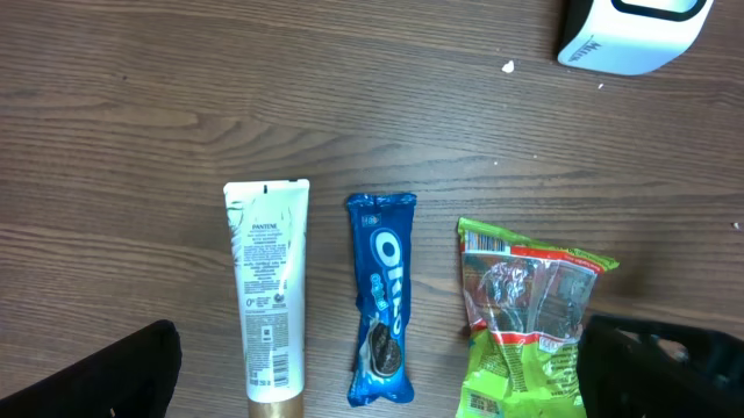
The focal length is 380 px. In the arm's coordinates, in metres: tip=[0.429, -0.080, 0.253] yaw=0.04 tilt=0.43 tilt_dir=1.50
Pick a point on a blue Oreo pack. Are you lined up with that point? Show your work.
Blue Oreo pack: at (380, 214)
Spot straight below the gripper: (360, 240)
Offset right in the picture: about 0.018 m
Offset up in the picture: about 0.023 m
Picture right, in the arm's axes = (cos(yaw), sin(yaw)) = (cos(0.04), sin(0.04)) = (0.999, 0.040)
Picture up, in the arm's axes = (-sin(yaw), cos(yaw)) = (-0.040, 0.999)
Move = offset right * picture right + offset up * picture up = 0.018 * (0.999, 0.040) + 0.023 * (-0.040, 0.999) = (0.017, 0.024) m
Target = tip + move = (0.429, -0.080) + (0.017, 0.024) = (0.446, -0.056) m
Length of the move = sqrt(0.017^2 + 0.024^2) = 0.029 m
Lined up (within 0.02 m)? 0.029 >= 0.02, so no
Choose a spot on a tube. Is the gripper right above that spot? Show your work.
Tube: at (267, 203)
Spot straight below the gripper: (360, 240)
Offset right in the picture: about -0.083 m
Offset up in the picture: about 0.031 m
Picture right, in the arm's axes = (cos(yaw), sin(yaw)) = (cos(0.04), sin(0.04)) = (0.999, 0.040)
Picture up, in the arm's axes = (-sin(yaw), cos(yaw)) = (-0.040, 0.999)
Move = offset right * picture right + offset up * picture up = -0.083 * (0.999, 0.040) + 0.031 * (-0.040, 0.999) = (-0.084, 0.028) m
Target = tip + move = (0.429, -0.080) + (-0.084, 0.028) = (0.345, -0.052) m
Length of the move = sqrt((-0.084)^2 + 0.028^2) = 0.089 m
Lined up (within 0.02 m)? 0.089 >= 0.02, so no
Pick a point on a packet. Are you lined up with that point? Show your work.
Packet: at (528, 278)
Spot straight below the gripper: (360, 240)
Offset right in the picture: about 0.155 m
Offset up in the picture: about -0.035 m
Picture right, in the arm's axes = (cos(yaw), sin(yaw)) = (cos(0.04), sin(0.04)) = (0.999, 0.040)
Picture up, in the arm's axes = (-sin(yaw), cos(yaw)) = (-0.040, 0.999)
Move = offset right * picture right + offset up * picture up = 0.155 * (0.999, 0.040) + (-0.035) * (-0.040, 0.999) = (0.156, -0.029) m
Target = tip + move = (0.429, -0.080) + (0.156, -0.029) = (0.585, -0.109) m
Length of the move = sqrt(0.156^2 + (-0.029)^2) = 0.159 m
Lined up (within 0.02 m)? 0.159 >= 0.02, so no
